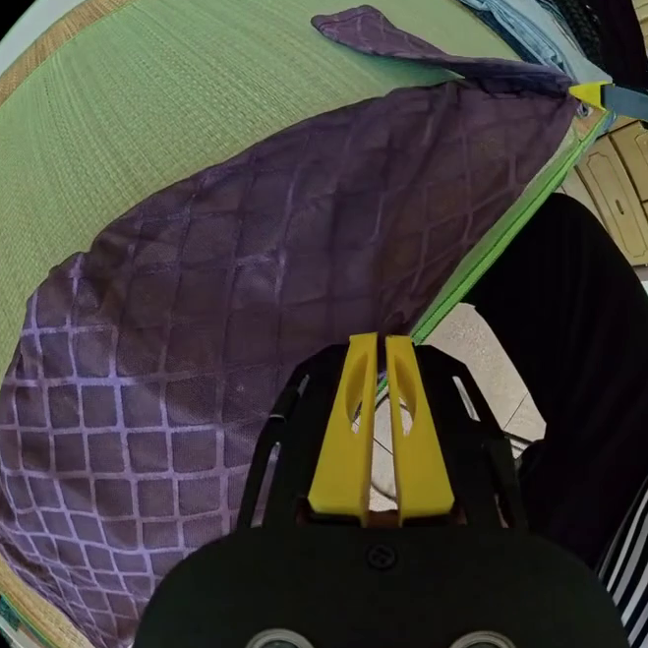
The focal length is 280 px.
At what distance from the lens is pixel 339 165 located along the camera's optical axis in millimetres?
265

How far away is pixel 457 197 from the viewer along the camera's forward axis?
28.1 centimetres

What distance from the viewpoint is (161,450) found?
8.74 inches

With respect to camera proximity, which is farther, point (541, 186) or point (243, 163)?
point (541, 186)

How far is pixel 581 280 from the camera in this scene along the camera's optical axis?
11.83 inches

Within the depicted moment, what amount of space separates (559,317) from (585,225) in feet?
0.602

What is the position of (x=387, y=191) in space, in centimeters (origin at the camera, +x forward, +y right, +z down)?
(27.1, 6.2, -14.2)

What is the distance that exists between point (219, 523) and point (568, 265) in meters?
0.580

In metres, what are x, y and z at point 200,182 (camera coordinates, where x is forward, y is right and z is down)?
(0.241, -0.125, -0.136)

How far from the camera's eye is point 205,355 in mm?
239

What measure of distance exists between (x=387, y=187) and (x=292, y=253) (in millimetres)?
123

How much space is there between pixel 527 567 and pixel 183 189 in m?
0.327

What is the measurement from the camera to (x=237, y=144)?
0.962 ft

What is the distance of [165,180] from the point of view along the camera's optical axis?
0.913ft

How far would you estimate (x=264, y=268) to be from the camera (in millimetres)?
257

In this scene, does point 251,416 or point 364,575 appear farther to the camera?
point 251,416

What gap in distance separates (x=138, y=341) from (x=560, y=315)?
529 mm

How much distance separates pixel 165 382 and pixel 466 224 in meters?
0.357

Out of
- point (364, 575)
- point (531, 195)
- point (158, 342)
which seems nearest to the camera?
point (364, 575)

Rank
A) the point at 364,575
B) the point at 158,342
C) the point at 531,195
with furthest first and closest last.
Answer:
the point at 531,195 > the point at 158,342 > the point at 364,575

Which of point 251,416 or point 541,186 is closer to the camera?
point 251,416

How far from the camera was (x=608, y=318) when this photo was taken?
263 millimetres

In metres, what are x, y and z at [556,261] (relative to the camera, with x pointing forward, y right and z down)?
(0.329, 0.358, -0.111)
